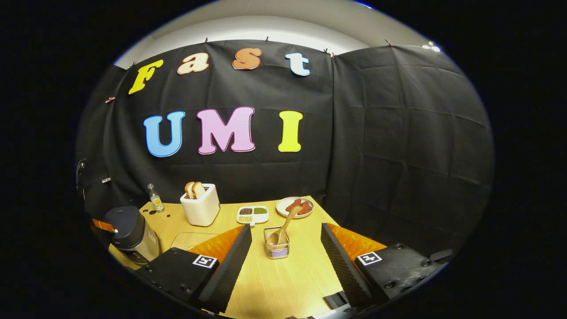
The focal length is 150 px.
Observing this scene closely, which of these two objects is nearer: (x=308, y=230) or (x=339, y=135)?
(x=308, y=230)

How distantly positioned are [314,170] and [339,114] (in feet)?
1.771

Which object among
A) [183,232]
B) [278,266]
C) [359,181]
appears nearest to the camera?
[278,266]

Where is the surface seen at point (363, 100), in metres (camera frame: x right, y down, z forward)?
(0.583, -0.519, 0.833)

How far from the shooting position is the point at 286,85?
84.9 cm

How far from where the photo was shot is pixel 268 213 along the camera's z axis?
0.656 m

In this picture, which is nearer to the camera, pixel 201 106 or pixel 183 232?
pixel 183 232

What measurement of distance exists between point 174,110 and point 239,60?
0.563 metres

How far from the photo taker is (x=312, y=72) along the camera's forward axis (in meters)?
0.897

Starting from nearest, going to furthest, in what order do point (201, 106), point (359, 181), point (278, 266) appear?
point (278, 266) < point (201, 106) < point (359, 181)

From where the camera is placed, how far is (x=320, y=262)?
1.120 ft

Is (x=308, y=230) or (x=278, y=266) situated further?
(x=308, y=230)

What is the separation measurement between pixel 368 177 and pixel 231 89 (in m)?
1.096

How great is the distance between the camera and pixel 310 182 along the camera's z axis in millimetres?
1069

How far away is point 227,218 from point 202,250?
631 millimetres

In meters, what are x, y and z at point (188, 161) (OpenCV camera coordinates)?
(-0.572, -0.008, 0.726)

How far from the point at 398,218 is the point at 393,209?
0.282 ft

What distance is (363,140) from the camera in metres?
0.869

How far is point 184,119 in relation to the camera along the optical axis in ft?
2.165

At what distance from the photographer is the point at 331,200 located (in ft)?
3.622

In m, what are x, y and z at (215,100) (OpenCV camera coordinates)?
(-0.408, -0.422, 0.704)

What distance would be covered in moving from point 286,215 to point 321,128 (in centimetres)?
74.7

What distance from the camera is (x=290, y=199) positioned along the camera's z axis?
796 mm
